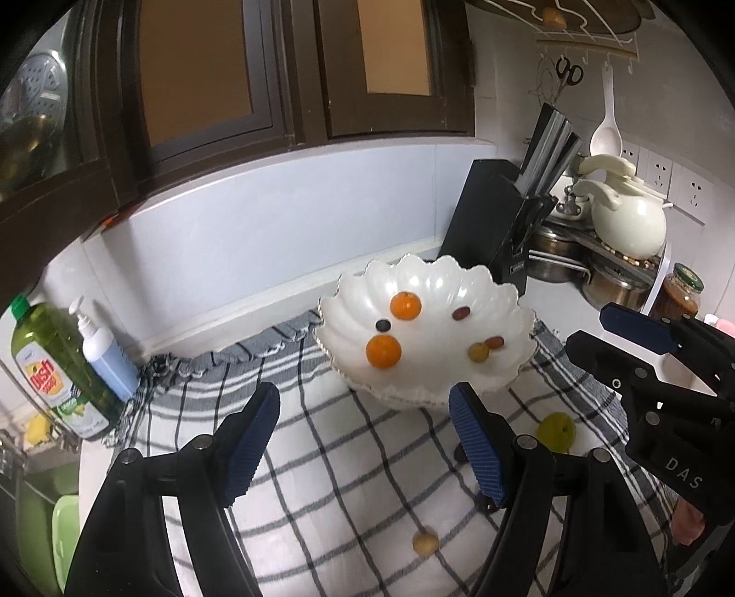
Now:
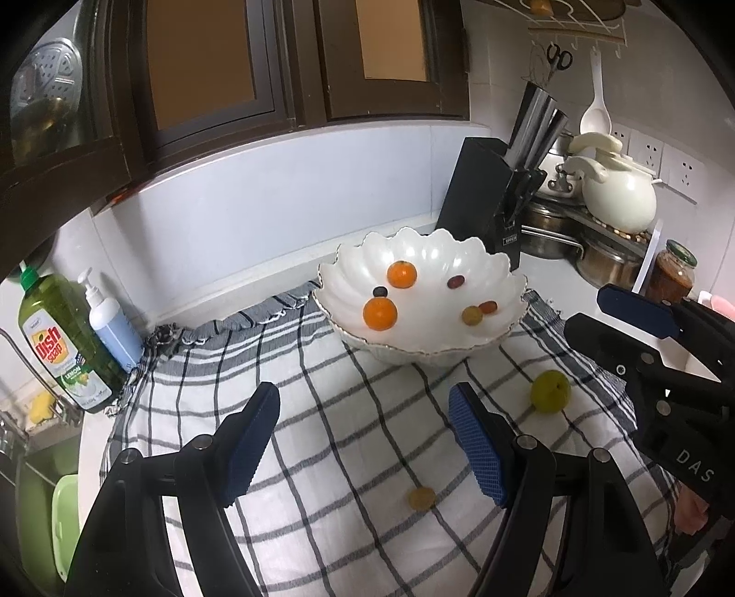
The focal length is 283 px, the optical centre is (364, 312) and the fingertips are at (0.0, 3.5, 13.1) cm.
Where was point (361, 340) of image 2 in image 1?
[364, 380]
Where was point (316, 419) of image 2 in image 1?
[318, 463]
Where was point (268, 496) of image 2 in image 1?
[273, 539]
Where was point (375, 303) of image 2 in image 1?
[378, 341]
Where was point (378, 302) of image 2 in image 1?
[381, 340]
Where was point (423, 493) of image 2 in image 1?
[426, 538]
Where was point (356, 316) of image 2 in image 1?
[358, 353]
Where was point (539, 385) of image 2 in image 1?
[545, 426]
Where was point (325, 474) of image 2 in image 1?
[330, 520]
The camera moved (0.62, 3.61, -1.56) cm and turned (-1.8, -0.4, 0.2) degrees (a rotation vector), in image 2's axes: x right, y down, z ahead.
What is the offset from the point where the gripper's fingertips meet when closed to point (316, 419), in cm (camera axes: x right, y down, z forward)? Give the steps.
In image 1: (318, 463)
Lens distortion: too large to triangulate
Estimated depth ≈ 28.6 cm
Right of the camera ≈ -5.2 cm
Down from the camera ≈ 11.5 cm
Offset = (right, down, depth) − fingertips = (-5.2, 11.5, 28.6) − (0.0, 3.5, 13.1) = (-5.2, 8.0, 15.5) cm
Would the fingertips close on that exact spot? no
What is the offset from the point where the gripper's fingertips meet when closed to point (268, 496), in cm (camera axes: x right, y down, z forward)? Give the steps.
In image 1: (273, 539)
Lens distortion: too large to triangulate
Estimated depth ≈ 21.8 cm
Right of the camera ≈ -9.2 cm
Down from the camera ≈ 17.7 cm
Offset = (right, down, depth) − fingertips = (-9.2, 17.7, 21.8) − (0.0, 3.5, 13.1) = (-9.2, 14.2, 8.7) cm
Would the fingertips close on that exact spot? no
